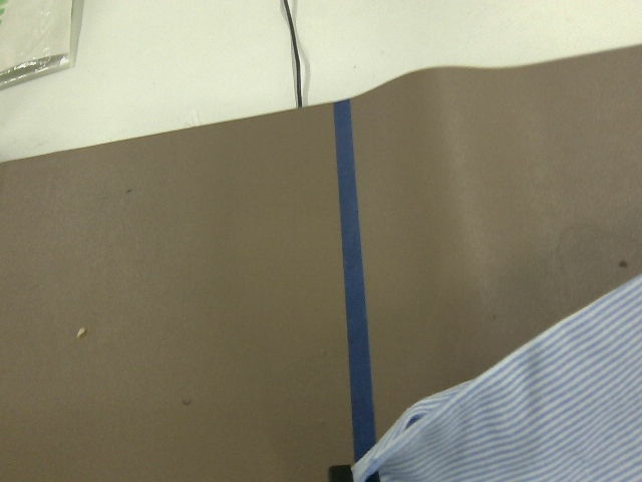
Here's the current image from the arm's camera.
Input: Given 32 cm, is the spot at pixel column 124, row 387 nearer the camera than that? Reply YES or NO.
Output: YES.
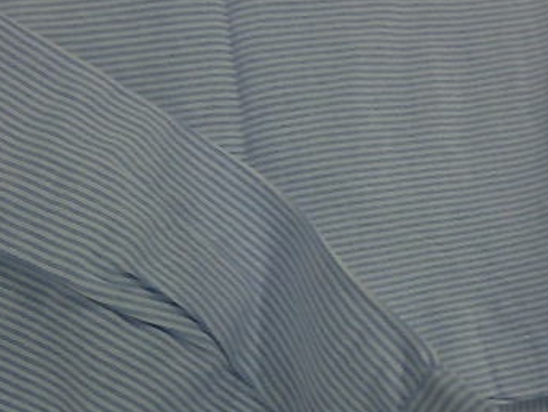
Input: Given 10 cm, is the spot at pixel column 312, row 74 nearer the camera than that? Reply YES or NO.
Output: NO.
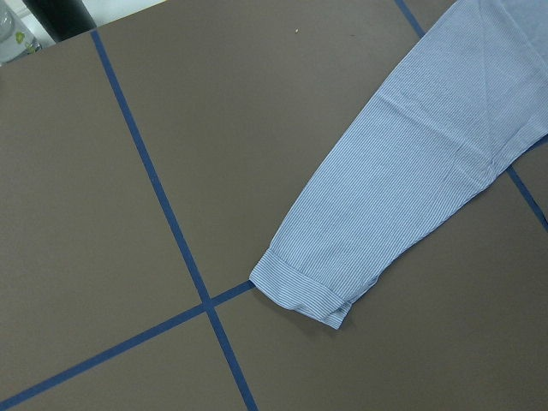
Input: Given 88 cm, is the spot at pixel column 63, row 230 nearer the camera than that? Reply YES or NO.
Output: YES.
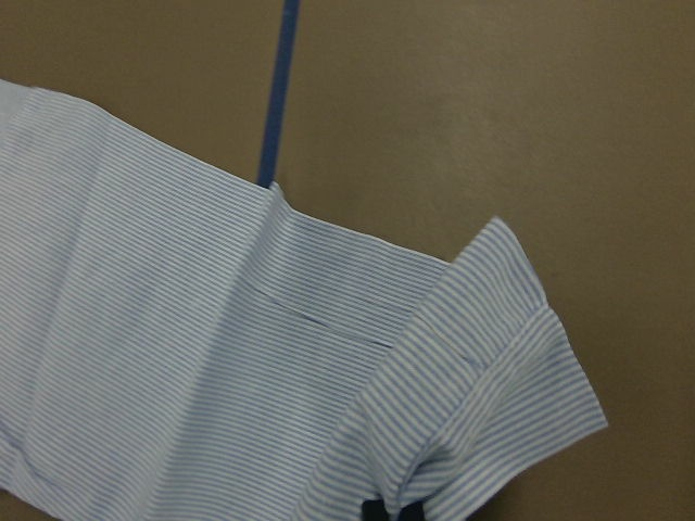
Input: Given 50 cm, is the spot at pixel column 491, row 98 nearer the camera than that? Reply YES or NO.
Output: YES.
